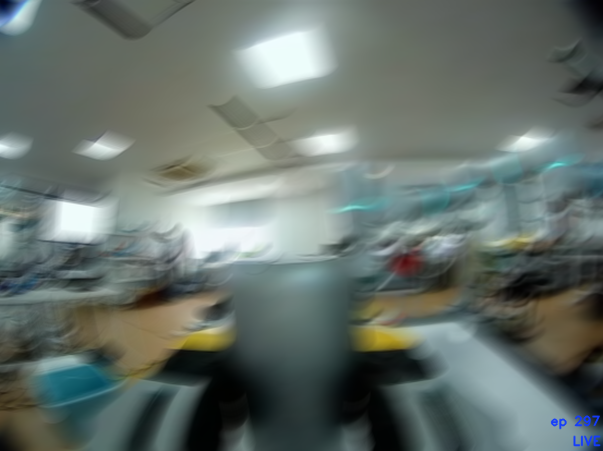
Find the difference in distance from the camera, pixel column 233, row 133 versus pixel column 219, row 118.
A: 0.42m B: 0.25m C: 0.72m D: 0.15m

A

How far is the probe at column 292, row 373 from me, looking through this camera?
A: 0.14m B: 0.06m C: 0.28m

B

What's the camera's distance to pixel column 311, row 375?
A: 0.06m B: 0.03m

A

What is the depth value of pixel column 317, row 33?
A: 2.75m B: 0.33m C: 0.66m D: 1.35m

D

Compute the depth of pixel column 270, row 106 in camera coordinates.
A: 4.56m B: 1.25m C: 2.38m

C

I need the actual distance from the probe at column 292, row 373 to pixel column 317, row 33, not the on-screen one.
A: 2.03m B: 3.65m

A

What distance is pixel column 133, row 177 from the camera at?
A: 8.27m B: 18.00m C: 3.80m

C

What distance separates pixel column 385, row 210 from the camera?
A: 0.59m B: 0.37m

A

